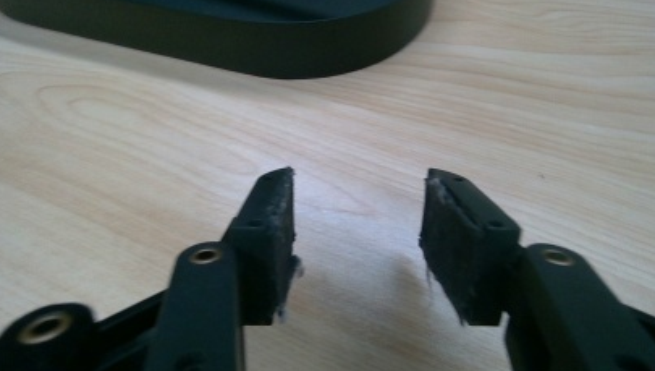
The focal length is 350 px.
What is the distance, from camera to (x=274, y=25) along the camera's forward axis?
14.6cm

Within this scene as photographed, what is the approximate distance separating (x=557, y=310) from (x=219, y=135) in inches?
5.31

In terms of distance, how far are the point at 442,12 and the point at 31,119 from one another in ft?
0.70

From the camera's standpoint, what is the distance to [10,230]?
0.430 feet

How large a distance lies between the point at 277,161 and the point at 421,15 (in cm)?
10.5

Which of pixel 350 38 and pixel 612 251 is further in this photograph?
pixel 350 38

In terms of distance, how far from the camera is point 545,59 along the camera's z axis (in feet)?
0.56

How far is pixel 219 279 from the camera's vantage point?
0.203ft

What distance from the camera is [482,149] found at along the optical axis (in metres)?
0.14

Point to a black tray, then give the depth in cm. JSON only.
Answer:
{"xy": [312, 59], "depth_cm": 16.0}

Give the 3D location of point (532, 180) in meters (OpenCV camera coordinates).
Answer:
(0.080, -0.002, 0.135)

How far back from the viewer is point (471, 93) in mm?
161

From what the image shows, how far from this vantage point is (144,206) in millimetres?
134

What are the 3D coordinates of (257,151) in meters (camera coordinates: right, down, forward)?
(-0.029, -0.014, 0.147)

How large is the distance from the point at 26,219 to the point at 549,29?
256 millimetres

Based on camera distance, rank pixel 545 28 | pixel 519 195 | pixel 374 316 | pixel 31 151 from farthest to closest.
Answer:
pixel 545 28, pixel 31 151, pixel 519 195, pixel 374 316

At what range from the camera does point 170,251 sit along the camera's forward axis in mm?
124

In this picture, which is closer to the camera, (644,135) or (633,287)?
(633,287)

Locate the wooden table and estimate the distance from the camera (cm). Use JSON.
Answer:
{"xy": [110, 143], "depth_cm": 15.3}
